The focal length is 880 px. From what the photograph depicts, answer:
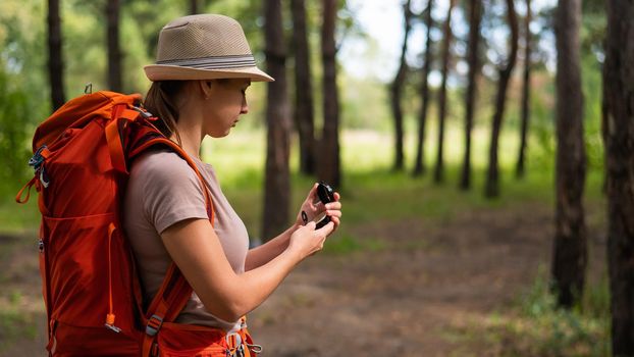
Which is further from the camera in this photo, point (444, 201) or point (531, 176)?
point (531, 176)

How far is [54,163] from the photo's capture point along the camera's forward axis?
2326 mm

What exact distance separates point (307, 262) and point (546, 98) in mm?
46644

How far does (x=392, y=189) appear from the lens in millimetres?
26500

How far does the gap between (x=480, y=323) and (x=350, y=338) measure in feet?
4.99

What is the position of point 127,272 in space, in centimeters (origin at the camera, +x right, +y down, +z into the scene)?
(-51, 25, 238)

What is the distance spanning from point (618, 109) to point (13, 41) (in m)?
29.3

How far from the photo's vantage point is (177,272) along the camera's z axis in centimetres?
243

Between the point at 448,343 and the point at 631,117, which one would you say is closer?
the point at 631,117

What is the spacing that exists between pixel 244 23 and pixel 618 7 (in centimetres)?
2523

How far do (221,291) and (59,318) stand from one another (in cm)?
45

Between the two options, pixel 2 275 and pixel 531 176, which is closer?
pixel 2 275

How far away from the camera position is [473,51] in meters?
24.2

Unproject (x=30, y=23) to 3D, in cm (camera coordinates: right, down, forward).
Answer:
(-1200, -646, 3681)

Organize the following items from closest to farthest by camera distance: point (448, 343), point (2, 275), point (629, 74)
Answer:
1. point (629, 74)
2. point (448, 343)
3. point (2, 275)

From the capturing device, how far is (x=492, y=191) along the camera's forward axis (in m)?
22.9

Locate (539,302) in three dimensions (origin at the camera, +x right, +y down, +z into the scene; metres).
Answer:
(2.54, 1.41, 10.05)

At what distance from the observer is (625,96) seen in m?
6.59

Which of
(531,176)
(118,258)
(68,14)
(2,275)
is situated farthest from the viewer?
(68,14)

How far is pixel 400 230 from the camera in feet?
59.0

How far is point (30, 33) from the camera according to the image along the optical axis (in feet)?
121

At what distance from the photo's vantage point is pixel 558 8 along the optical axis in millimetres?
9820

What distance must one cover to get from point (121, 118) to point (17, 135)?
11346mm
